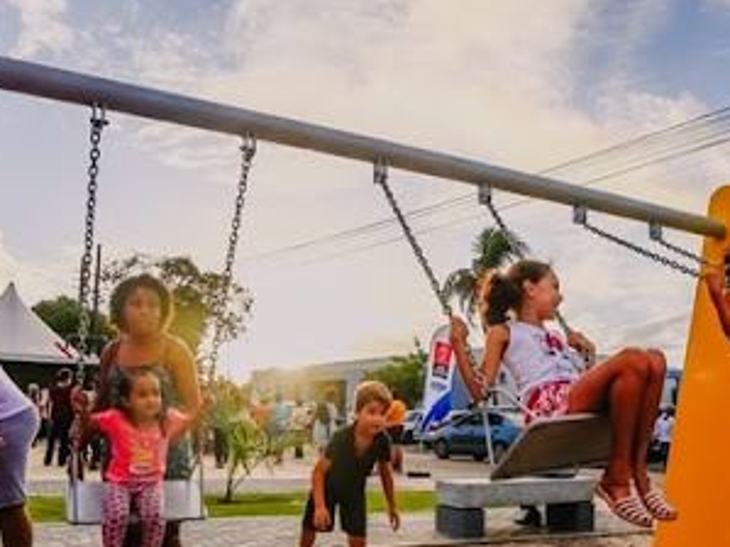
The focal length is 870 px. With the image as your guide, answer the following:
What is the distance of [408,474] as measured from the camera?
1826 centimetres

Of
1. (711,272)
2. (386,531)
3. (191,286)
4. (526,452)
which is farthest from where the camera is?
(191,286)

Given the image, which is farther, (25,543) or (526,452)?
(25,543)

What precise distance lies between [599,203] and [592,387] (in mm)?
1477

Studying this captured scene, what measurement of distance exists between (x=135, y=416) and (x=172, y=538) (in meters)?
0.74

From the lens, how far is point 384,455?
17.7ft

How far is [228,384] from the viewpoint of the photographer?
10.6 meters

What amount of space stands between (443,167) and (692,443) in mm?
2703

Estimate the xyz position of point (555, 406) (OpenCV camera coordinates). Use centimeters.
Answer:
(97, 68, 433)

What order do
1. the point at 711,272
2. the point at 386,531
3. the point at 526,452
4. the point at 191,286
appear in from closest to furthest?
1. the point at 526,452
2. the point at 711,272
3. the point at 386,531
4. the point at 191,286

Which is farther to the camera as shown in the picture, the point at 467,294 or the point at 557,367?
the point at 467,294

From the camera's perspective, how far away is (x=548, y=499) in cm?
917

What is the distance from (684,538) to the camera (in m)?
5.73

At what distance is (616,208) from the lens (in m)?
5.25

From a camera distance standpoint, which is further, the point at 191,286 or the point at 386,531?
the point at 191,286

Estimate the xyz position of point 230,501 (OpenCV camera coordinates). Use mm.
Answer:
(-1769, 3073, 11860)

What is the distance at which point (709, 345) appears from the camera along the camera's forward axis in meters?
5.88

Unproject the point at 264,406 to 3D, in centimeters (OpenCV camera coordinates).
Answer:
(-202, 279, 1845)

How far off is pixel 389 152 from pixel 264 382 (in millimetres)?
58180

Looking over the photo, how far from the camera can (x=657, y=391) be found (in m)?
4.09

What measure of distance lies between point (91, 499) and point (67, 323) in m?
58.8

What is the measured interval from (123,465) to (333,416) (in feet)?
71.4

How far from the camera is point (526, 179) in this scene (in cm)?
501
